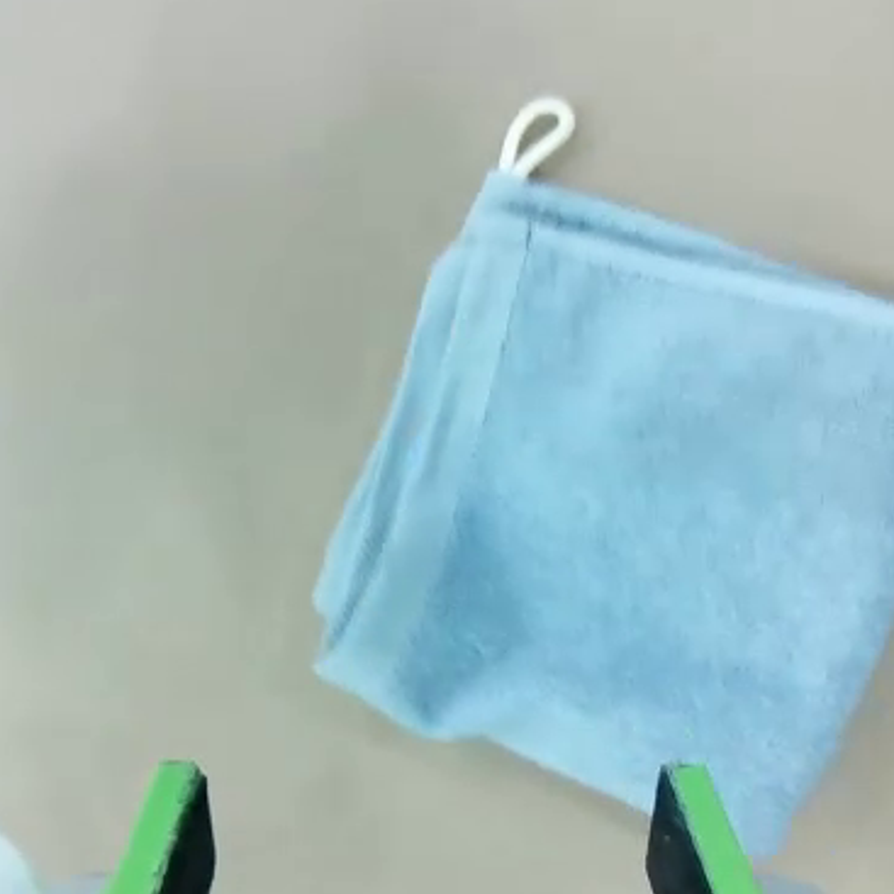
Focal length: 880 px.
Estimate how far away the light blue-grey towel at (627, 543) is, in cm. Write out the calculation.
True size ≈ 17.7 cm
Endpoints: (547, 765), (735, 247)
Size in the image = √((735 - 547)² + (765 - 247)²) = 551 px
Depth = focal length × true size / size in the image = 880 × 17.7 / 551 = 28.3 cm
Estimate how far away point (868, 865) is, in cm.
26.3
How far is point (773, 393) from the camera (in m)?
0.26
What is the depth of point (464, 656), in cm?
27.8
